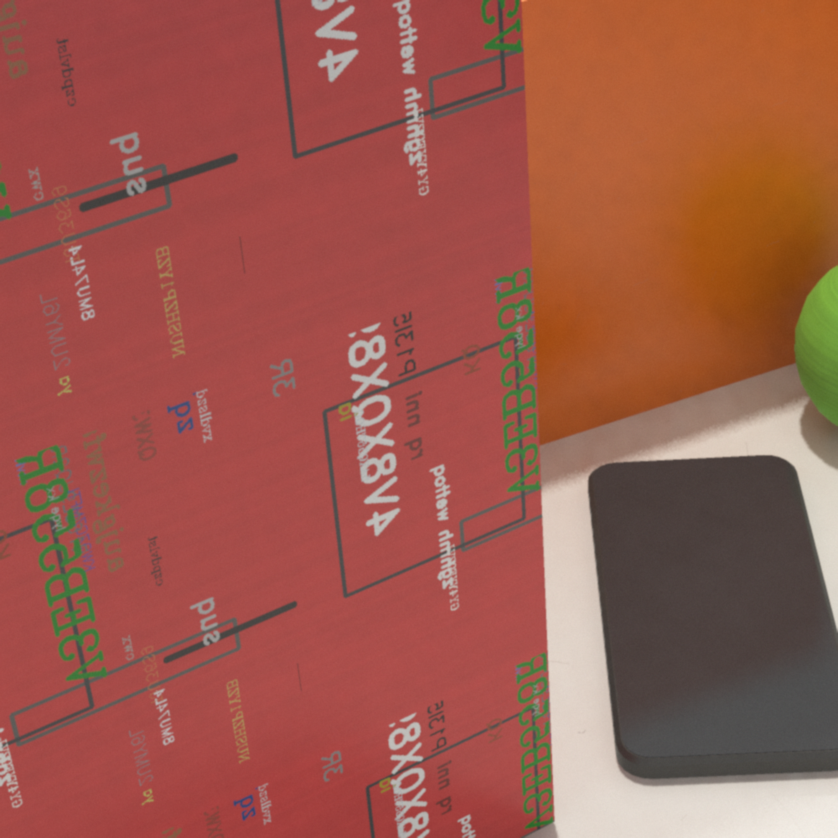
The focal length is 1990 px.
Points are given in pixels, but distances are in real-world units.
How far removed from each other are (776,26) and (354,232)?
0.940 feet

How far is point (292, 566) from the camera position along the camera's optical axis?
466 mm

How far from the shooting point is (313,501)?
1.509ft

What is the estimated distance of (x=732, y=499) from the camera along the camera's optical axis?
2.198 ft

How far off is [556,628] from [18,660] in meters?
0.239

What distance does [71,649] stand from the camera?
442 mm

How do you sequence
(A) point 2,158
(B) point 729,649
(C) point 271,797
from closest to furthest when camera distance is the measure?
(A) point 2,158
(C) point 271,797
(B) point 729,649

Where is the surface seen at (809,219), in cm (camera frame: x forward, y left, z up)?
(71.6, -14.0, 7.2)

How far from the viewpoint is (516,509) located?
0.497 metres

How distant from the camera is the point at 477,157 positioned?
43.8 centimetres

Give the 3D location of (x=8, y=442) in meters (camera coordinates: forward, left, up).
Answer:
(0.408, 0.084, -0.005)

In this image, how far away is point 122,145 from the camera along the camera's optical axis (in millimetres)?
390

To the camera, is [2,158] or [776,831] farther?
[776,831]

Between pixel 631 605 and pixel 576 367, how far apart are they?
10.9cm

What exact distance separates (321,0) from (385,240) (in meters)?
0.059

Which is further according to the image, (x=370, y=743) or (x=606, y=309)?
(x=606, y=309)

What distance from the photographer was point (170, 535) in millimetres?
442
